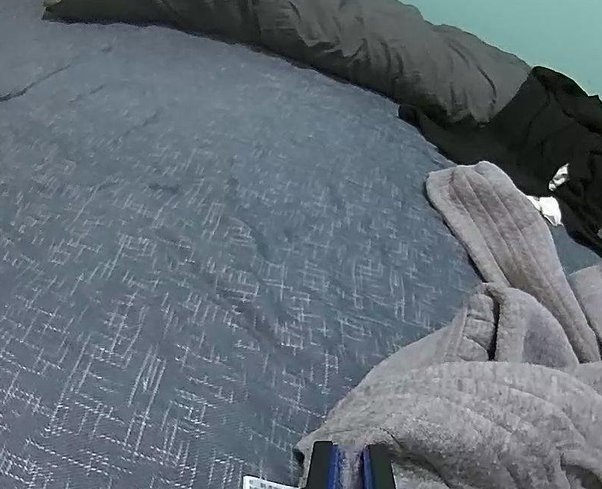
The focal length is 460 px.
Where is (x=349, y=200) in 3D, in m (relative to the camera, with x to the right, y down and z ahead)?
(0.042, -0.039, 0.407)

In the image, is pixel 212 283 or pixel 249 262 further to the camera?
pixel 249 262

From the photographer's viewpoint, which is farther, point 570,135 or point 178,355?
point 570,135

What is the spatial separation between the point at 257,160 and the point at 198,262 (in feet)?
0.545

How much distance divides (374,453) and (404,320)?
202mm

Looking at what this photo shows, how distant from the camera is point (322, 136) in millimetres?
516

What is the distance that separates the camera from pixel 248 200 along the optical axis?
345 millimetres

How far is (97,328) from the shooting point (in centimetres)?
20.0

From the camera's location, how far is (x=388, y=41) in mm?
716

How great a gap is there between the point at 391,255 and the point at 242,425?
0.213 metres

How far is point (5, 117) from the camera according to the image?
1.086 feet

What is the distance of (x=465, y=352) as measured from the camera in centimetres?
22.6

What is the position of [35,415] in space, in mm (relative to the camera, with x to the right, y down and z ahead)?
(-108, 62, 153)

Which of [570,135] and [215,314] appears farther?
[570,135]

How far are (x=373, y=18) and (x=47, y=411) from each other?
758 millimetres

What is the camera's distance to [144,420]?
172 mm

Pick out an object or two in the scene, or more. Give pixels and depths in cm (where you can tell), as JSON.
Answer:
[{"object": "long dark-grey bolster", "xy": [286, 7], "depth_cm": 67.7}, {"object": "blue-grey bed", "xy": [45, 271], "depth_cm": 21.6}, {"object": "blue bed", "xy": [45, 309], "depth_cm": 19.7}, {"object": "crumpled grey fleece garment", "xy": [572, 422]}]

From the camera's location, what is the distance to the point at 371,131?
0.595 m
